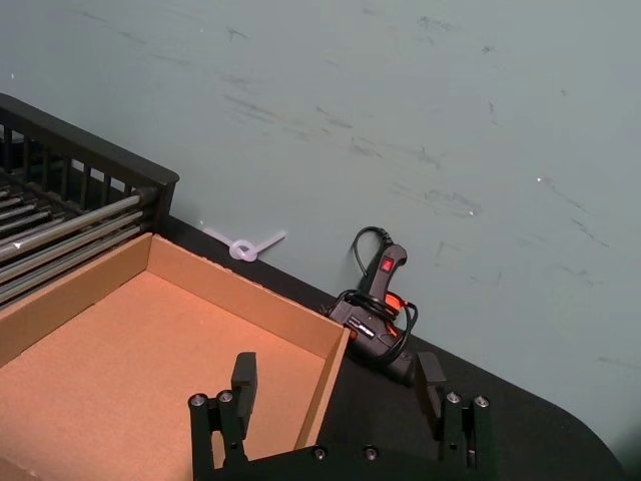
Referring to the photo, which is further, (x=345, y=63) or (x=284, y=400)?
(x=345, y=63)

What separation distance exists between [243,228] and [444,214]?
0.218m

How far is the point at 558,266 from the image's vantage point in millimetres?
359

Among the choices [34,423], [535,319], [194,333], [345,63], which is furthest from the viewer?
[535,319]

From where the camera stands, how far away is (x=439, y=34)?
32.4cm

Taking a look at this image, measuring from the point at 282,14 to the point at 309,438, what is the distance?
34.9 cm

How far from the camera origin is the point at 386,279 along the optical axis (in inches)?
14.41

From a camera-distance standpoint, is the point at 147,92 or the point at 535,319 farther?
the point at 147,92

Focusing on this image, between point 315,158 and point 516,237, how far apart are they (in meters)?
0.203

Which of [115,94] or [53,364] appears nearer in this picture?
[53,364]

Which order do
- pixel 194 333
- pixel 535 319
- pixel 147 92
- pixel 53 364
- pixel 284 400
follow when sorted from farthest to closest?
pixel 147 92, pixel 535 319, pixel 194 333, pixel 284 400, pixel 53 364

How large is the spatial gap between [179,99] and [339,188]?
7.75 inches

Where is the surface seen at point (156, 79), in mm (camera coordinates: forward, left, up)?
(418, 177, 178)

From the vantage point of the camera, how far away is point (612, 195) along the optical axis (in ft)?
1.072

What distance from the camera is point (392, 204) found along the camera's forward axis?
0.383 meters

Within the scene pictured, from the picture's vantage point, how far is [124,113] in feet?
1.463

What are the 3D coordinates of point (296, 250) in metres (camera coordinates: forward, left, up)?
(0.435, 0.029, -0.004)

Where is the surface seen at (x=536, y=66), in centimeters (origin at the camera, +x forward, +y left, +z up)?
(31.1, -17.0, 14.3)

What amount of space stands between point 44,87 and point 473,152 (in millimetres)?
495

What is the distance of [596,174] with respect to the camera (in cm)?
32.5

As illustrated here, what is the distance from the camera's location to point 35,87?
1.553ft

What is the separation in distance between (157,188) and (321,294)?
0.655 feet

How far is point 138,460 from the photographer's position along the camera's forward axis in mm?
225
